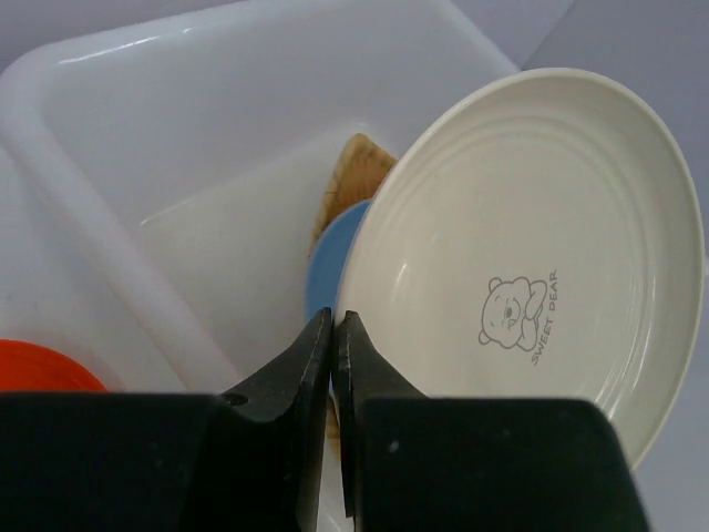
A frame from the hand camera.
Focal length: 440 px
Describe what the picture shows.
A dark two-fingered gripper holds a cream plate with a printed cartoon bear over a white tub containing a blue rounded item and a brown, ridged item, with a bright orange-red object at the left.

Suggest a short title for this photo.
Gripper holding a cream plate

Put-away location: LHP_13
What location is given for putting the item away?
LHP_13

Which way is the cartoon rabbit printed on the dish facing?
The printed cartoon is a bear, not a rabbit.

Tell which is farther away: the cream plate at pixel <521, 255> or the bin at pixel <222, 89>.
The bin

